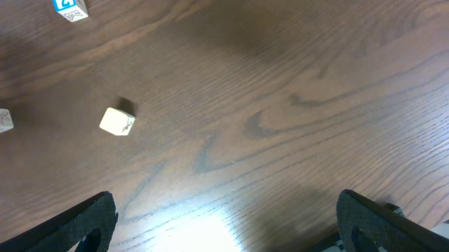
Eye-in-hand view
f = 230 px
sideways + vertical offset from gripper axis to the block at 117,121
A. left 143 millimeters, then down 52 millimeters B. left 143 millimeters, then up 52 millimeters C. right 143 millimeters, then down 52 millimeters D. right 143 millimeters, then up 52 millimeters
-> A
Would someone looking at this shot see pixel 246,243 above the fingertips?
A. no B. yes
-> A
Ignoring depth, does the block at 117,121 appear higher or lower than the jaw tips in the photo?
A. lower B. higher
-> B
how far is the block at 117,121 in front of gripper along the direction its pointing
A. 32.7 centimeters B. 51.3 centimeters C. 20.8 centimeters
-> C
